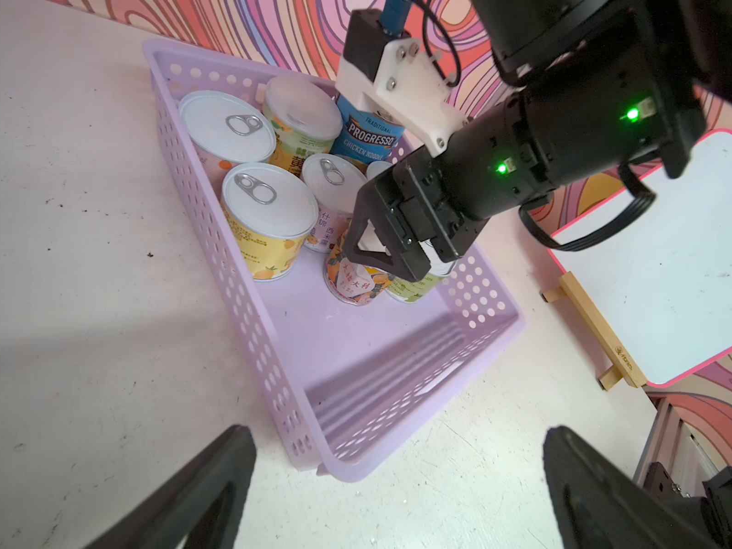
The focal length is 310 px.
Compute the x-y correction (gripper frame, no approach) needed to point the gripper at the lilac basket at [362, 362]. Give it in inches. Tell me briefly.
Move the gripper 1.3 inches left and 4.5 inches down.
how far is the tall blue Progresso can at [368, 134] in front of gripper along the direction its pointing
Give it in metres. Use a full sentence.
In the gripper's forward direction, the gap from the tips to the tall blue Progresso can at [368, 134] measures 0.292 metres.
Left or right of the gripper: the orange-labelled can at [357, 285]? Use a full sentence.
For alignment with the orange-labelled can at [357, 285], the direction of travel is left.
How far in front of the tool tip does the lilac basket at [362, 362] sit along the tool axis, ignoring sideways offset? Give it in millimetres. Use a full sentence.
The lilac basket at [362, 362] lies ahead of the gripper tips, along the gripper axis, by 158 millimetres.
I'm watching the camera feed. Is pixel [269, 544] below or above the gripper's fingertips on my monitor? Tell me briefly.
In the frame, pixel [269, 544] is below the gripper's fingertips.
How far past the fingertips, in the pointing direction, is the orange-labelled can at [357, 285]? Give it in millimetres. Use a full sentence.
Depth-wise, along the approach, the orange-labelled can at [357, 285] lies in front of the fingers by 189 millimetres.
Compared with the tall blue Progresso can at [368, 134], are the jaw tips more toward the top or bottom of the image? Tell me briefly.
The jaw tips are nearer the bottom of the image than the tall blue Progresso can at [368, 134].
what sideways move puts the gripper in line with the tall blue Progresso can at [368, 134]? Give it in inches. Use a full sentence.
The lateral move that lines the hand up with the tall blue Progresso can at [368, 134] is 1.2 inches left.
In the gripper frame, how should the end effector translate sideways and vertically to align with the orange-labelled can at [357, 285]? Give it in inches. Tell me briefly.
It's 1.5 inches left and 2.2 inches down.
